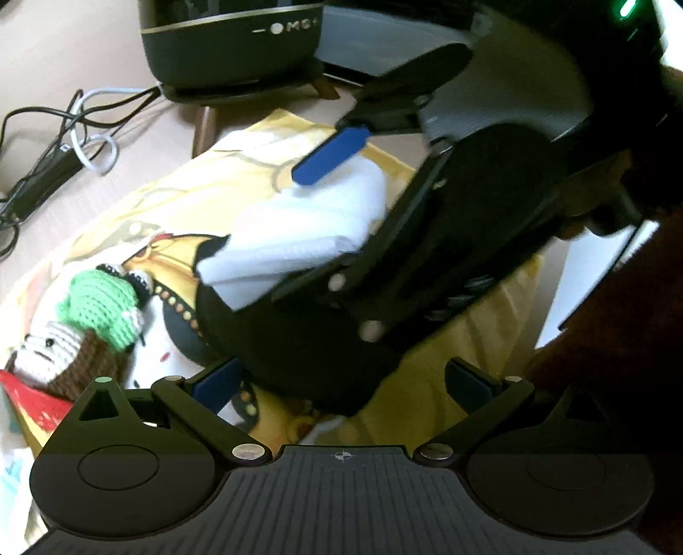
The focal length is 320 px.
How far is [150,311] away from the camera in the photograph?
18.8 cm

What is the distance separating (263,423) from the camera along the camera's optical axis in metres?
0.16

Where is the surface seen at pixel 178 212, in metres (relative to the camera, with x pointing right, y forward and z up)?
(-0.141, 0.244, 0.058)

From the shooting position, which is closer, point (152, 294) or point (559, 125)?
point (559, 125)

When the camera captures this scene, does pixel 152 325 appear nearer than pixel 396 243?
No

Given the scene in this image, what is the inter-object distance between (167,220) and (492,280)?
24.8cm

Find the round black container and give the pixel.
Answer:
(299, 341)

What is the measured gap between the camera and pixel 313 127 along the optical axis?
0.33 meters

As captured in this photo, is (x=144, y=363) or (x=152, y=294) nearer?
(x=144, y=363)

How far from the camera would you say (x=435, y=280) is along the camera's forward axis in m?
0.10

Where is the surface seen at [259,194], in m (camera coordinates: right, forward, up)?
(-0.071, 0.260, 0.073)

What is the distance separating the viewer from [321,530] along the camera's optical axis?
0.04 meters

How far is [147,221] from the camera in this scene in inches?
9.29

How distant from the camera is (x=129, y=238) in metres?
0.22

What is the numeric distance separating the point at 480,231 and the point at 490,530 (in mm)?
80

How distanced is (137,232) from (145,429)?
0.22 meters

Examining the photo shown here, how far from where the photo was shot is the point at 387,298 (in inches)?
4.16

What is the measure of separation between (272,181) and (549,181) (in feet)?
0.77
